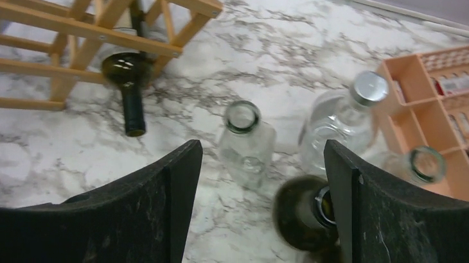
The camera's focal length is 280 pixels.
Looking down from my wrist, is the rack located at (25,9) off to my left?
1: Yes 2: No
Answer: 1
Looking down from my wrist, is the dark bottle located at (127,65) off to my left?
1: No 2: Yes
Answer: 2
Looking down from my wrist, is the silver cap off to my left?
1: Yes 2: No
Answer: 2
